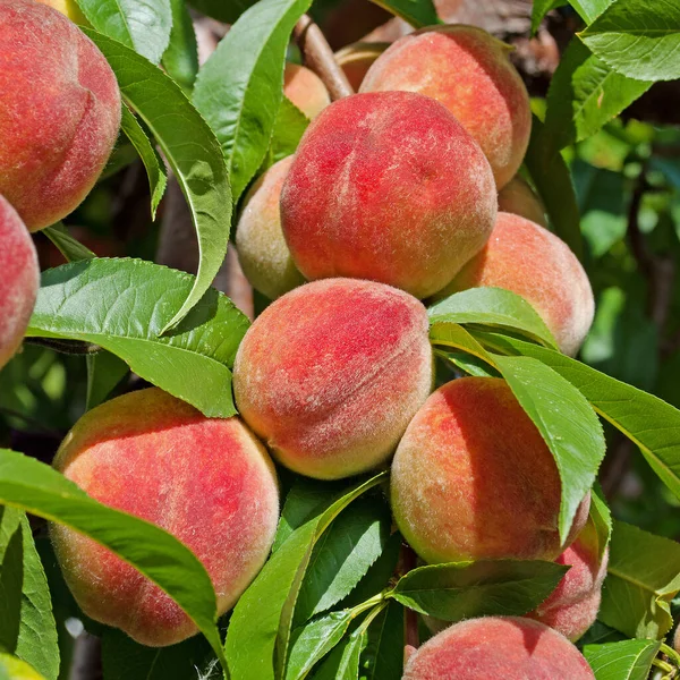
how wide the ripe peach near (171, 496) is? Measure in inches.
2.7 inches
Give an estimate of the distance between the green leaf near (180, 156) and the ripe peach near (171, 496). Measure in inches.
4.2 inches
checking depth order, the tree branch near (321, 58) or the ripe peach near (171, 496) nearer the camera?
The ripe peach
